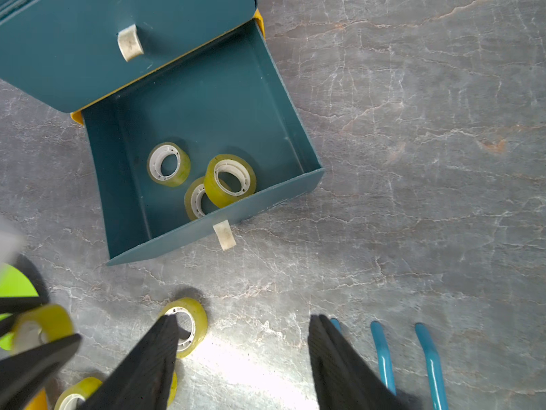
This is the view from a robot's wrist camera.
Operator: Tell me the sideways offset of the teal drawer at [215, 104] relative to the end effector.
Robot: Maybe 3 cm to the left.
Operator: To center the gripper's aim on the roll at [167, 148], which vertical direction in the camera picture?
Robot: Go up to aim at the roll at [167, 148].
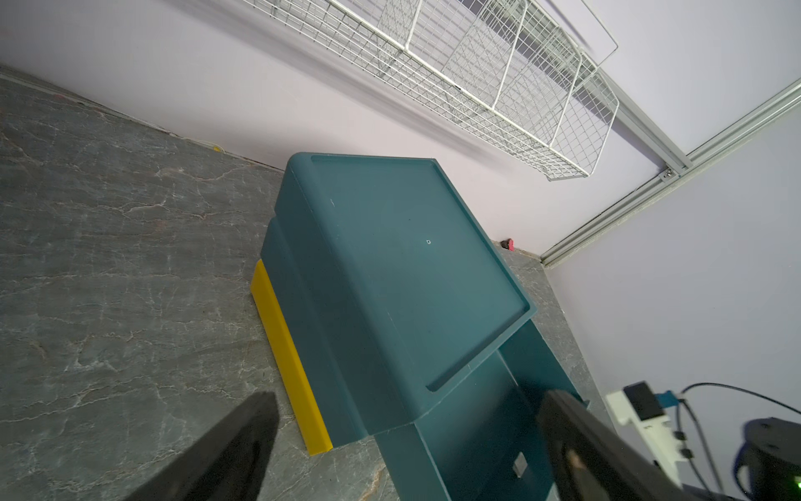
Operator: Tell me the sideways offset of the yellow strip relative to the end effector.
Robot: Maybe 12 cm to the left.
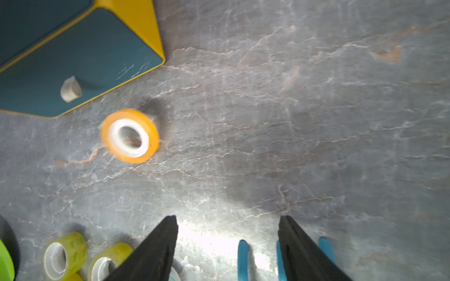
Operator: Tell me the sideways offset of the yellow-green roll at [71, 256] relative to the end effector.
Robot: Maybe 17 cm to the left.
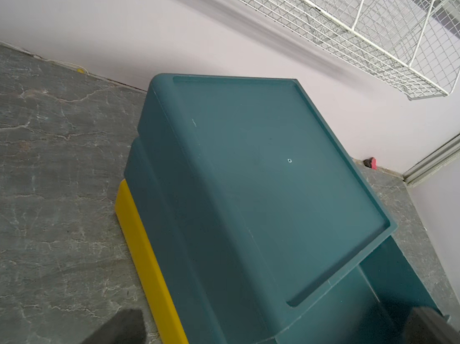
Operator: Tell me the sideways offset of the yellow strip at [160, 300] relative to the end effector.
Robot: Maybe 12 cm to the left.
